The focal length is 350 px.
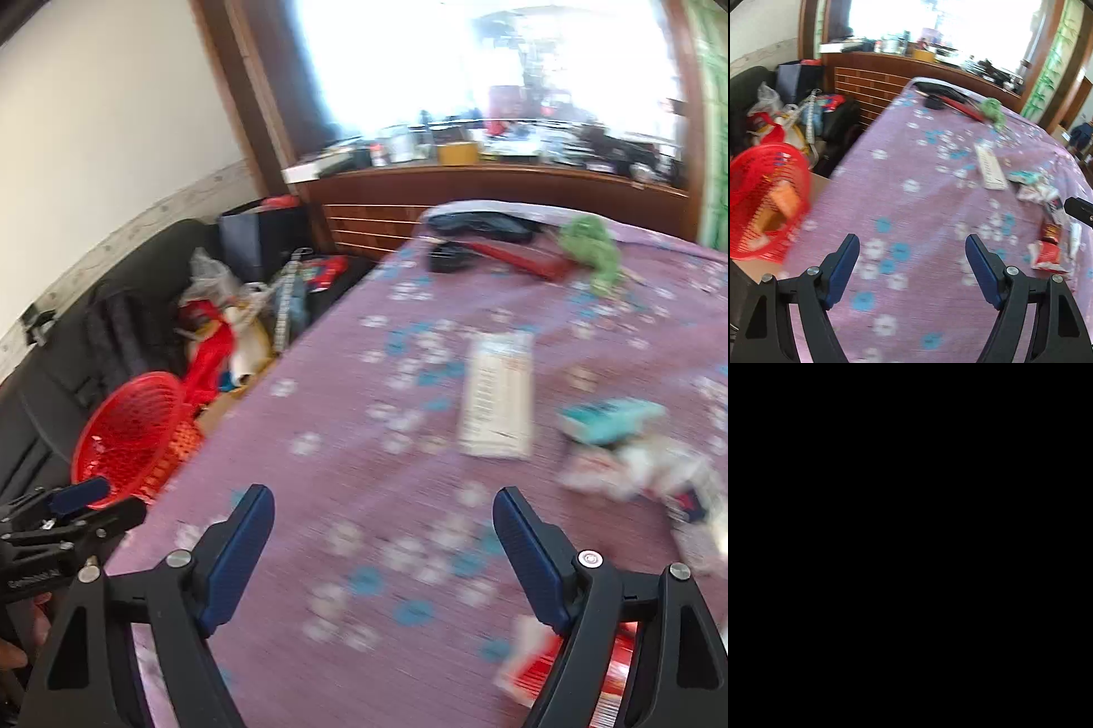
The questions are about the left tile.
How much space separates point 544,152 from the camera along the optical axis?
1.984 ft

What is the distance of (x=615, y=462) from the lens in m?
0.180

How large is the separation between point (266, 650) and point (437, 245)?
20.89 inches

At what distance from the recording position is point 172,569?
0.063 metres

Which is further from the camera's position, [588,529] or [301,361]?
[301,361]

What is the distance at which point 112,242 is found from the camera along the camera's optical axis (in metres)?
1.083

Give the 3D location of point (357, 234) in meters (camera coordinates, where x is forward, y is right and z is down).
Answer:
(1.118, -0.027, -0.443)

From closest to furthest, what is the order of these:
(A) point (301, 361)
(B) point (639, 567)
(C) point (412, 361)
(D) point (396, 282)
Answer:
1. (B) point (639, 567)
2. (C) point (412, 361)
3. (A) point (301, 361)
4. (D) point (396, 282)

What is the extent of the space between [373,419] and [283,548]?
0.140 meters

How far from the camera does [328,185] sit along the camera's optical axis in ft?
3.439

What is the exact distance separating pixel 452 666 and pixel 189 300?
119.4 centimetres

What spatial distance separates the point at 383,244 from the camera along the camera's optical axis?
3.486ft

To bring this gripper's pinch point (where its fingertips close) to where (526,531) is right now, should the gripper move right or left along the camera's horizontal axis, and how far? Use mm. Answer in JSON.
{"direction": "right", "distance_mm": 38}

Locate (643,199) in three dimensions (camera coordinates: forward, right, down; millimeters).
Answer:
(473, 563, -360)

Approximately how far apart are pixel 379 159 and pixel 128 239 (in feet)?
3.472

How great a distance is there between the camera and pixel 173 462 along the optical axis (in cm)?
33.2

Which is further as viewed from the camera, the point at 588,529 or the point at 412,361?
the point at 412,361

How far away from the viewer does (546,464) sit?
9.08 inches

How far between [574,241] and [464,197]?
1.374 feet

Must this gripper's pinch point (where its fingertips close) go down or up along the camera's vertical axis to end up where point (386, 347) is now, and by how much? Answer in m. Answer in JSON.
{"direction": "up", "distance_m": 0.067}

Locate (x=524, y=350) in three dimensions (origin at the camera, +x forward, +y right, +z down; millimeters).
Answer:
(295, 149, -14)

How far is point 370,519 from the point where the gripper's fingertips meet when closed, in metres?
0.132

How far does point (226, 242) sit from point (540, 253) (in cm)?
106.5

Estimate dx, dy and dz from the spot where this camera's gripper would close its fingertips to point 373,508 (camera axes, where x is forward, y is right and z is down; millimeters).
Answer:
(120, 0, 61)

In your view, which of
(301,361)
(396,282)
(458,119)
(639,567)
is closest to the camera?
(639,567)

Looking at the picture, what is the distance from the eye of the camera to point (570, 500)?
202 mm
